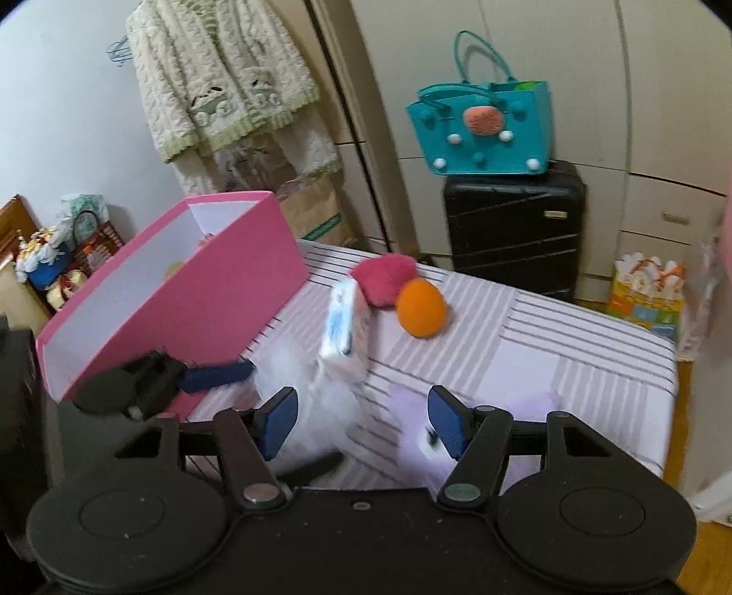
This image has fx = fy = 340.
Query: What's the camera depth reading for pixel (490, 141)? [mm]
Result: 619 millimeters.
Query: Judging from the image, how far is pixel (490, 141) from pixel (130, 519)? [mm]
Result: 775 millimeters.
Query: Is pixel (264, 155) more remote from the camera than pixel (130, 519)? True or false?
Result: True.
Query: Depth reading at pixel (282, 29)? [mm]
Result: 755 millimeters.
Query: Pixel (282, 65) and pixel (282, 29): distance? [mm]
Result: 136 millimeters.
